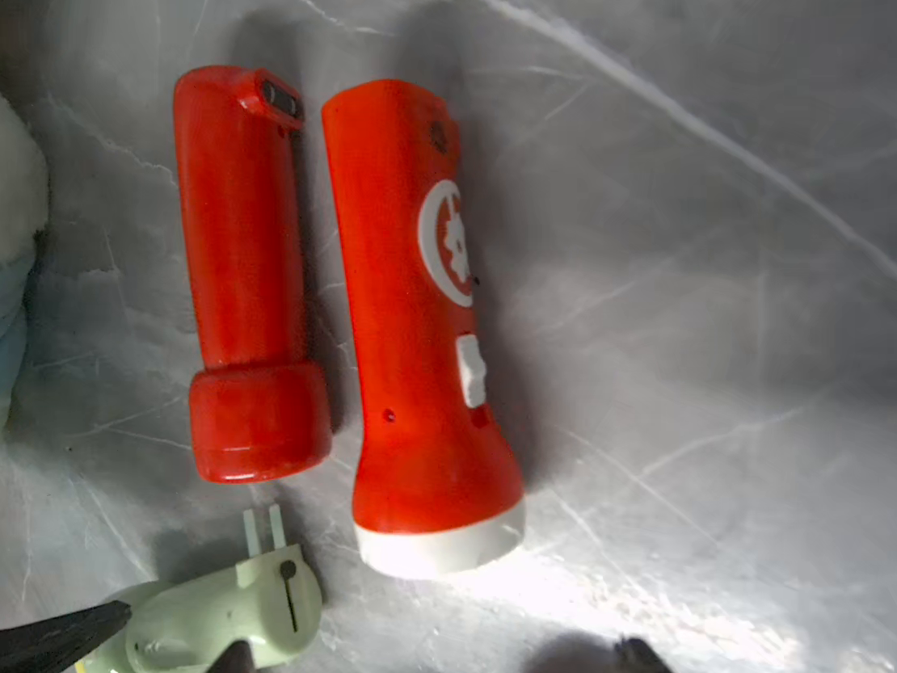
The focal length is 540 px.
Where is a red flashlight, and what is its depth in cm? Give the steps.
Location: (258, 391)
Edge pixels: (190, 276), (302, 269)
Apparent span = √((302 - 190)² + (276 - 269)²) = 112 px
Real span ≈ 3.6 cm
Depth = focal length × real span / apparent span = 540 × 3.6 / 112 = 17.4 cm
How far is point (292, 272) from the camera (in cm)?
18.0
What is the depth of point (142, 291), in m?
0.250
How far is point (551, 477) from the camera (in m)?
0.162
